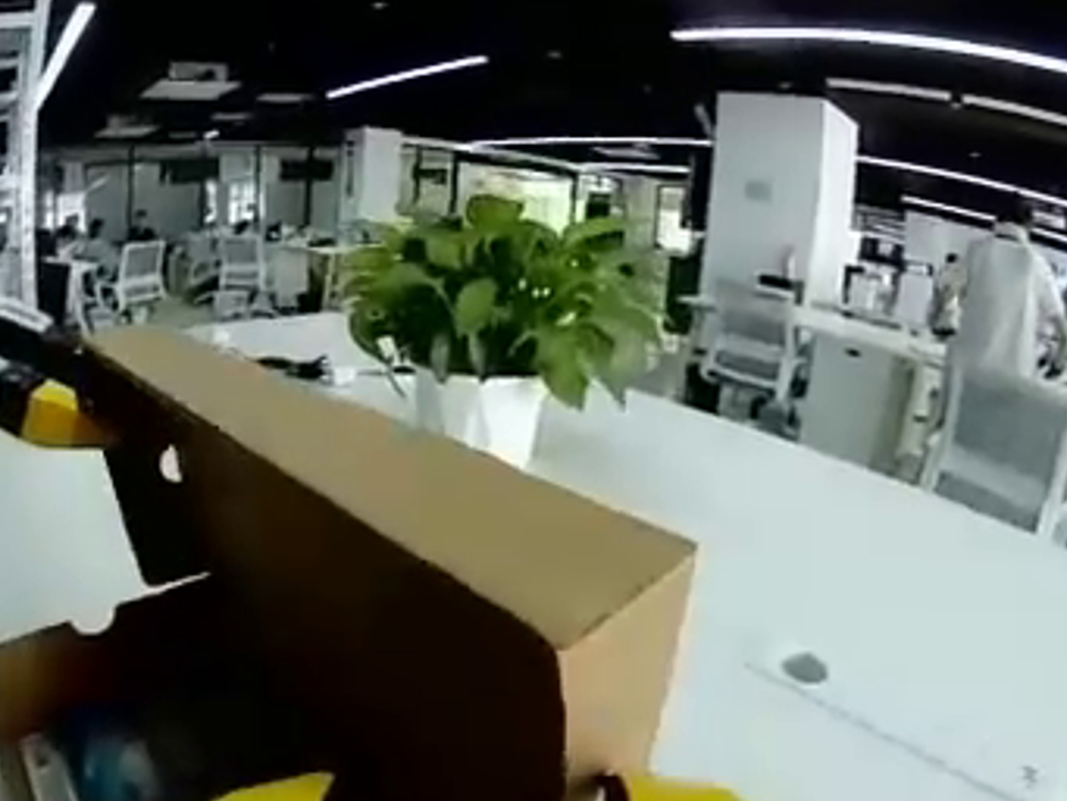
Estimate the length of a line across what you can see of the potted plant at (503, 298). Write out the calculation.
Actual span ≈ 24.8 cm
Edge pixels: (450, 219), (578, 408)
Span in the image = √((578 - 450)² + (408 - 219)²) = 228 px
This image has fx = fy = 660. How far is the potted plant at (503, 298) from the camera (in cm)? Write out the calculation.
Distance = focal length × actual span / span in the image = 660 × 24.8 / 228 = 71.8 cm
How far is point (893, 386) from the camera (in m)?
2.651
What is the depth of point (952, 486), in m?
1.637
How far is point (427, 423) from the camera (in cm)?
77.4
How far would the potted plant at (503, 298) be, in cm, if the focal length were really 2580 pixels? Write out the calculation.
Distance = focal length × actual span / span in the image = 2580 × 24.8 / 228 = 280.6 cm
